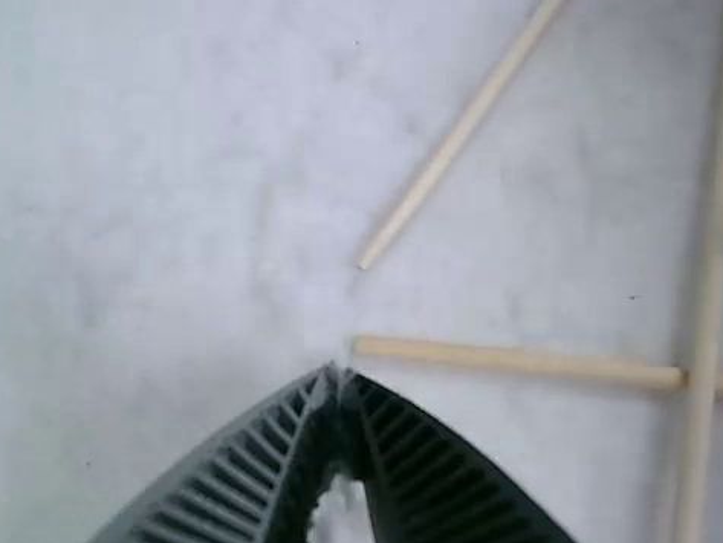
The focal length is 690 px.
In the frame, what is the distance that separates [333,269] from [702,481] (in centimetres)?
8.8

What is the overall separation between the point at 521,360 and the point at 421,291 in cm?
2.7

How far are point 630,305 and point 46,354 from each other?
13.6cm

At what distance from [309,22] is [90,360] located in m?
0.098

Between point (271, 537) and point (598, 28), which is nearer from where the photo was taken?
point (271, 537)

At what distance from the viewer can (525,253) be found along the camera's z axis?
0.508ft

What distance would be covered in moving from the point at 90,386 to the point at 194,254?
39 millimetres

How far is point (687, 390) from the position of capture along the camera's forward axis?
14.5 cm

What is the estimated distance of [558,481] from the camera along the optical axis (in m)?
0.147

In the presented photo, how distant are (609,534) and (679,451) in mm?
22

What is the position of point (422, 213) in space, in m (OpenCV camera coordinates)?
(0.014, -0.013, 0.160)

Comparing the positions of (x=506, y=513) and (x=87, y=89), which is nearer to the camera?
(x=506, y=513)

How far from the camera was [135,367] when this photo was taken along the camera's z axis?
0.541 feet

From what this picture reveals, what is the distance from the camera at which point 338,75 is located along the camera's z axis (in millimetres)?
169

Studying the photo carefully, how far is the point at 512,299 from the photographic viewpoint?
0.154m

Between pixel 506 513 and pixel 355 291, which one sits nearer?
pixel 506 513

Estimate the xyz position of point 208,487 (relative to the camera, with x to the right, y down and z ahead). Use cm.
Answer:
(-2.2, 3.1, 10.1)

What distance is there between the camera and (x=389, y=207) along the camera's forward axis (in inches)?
6.36

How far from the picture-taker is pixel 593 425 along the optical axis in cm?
14.7

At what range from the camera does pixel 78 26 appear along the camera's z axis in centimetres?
18.5

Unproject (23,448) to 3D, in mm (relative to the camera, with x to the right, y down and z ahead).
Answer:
(-79, 42, 166)
